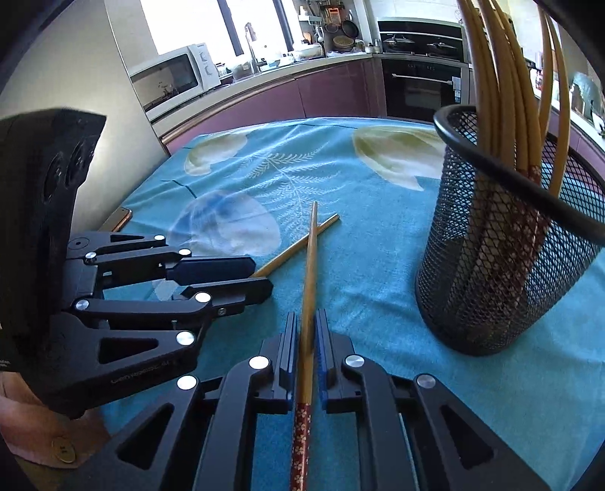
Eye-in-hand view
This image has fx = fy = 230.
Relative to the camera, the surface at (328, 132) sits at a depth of 26.2 centimeters.
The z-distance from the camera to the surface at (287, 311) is 13.7 centimeters.
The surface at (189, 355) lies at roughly 7.7 centimeters from the camera.
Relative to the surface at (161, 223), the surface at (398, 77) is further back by 126.6 centimeters.
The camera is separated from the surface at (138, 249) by 12.0 centimeters.
